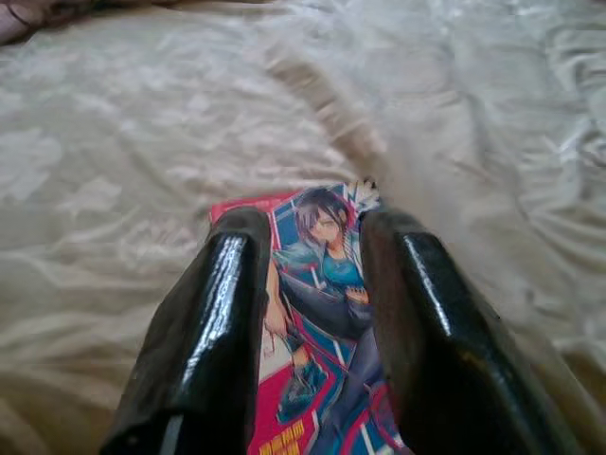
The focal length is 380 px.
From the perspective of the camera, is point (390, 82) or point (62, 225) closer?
point (62, 225)

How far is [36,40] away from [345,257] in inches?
20.20

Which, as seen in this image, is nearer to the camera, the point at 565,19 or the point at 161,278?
the point at 161,278

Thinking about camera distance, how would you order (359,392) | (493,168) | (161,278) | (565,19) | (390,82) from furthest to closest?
(565,19), (390,82), (493,168), (161,278), (359,392)

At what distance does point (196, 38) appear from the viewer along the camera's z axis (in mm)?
518

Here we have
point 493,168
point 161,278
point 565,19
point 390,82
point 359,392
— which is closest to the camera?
point 359,392

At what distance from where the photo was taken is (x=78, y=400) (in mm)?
244

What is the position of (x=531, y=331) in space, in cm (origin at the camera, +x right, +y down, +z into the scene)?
(16.3, 7.3, 26.0)

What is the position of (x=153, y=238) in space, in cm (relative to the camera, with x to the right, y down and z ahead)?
(-11.8, 0.9, 30.3)

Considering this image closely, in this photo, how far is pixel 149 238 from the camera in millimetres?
303

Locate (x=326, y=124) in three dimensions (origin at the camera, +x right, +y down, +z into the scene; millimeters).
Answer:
(28, -109, 399)

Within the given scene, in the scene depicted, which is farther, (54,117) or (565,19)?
(565,19)

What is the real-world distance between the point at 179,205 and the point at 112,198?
6.0cm

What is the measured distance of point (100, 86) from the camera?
43.7 centimetres

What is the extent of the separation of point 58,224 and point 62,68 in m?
0.260

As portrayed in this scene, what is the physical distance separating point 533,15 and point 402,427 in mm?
754

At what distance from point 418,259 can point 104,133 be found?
400 mm

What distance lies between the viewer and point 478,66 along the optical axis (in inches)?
19.81

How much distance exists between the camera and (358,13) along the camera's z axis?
0.583 metres

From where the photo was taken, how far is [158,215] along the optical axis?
0.317 metres

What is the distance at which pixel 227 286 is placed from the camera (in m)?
0.062

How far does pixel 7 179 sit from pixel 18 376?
18.5 cm

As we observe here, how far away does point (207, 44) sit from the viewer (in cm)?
50.9
